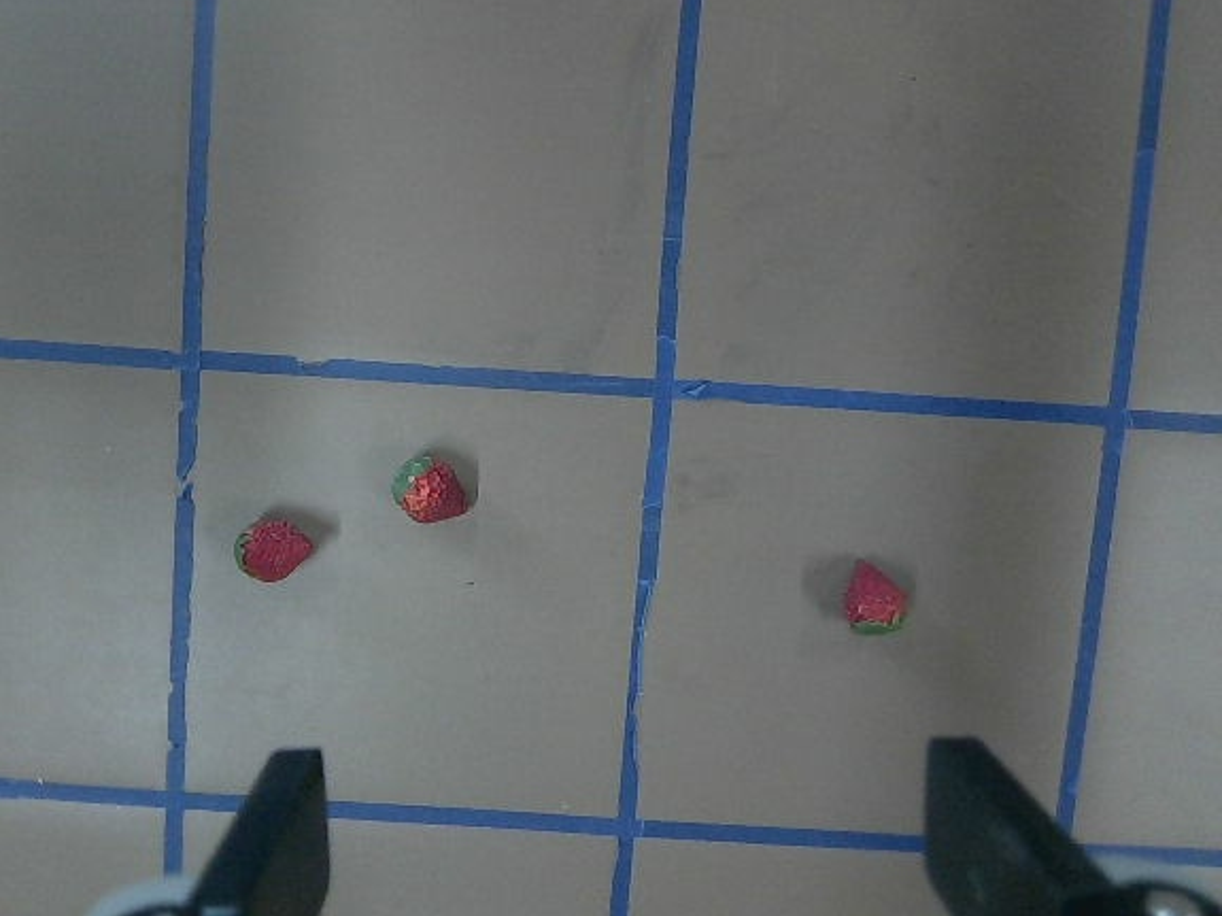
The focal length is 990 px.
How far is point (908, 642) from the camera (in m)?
0.52
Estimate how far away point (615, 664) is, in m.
0.52
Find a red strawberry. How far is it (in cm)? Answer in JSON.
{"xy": [874, 600], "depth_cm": 49.1}
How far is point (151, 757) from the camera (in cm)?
52.4
